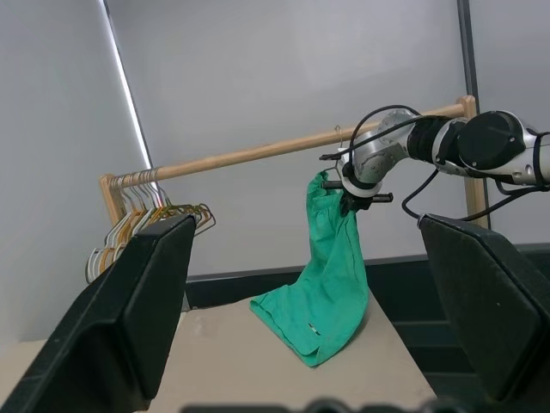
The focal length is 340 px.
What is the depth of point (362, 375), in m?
0.432
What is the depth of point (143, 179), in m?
0.730
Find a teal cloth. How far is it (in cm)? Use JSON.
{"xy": [325, 303], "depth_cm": 61.7}
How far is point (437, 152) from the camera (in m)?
0.402
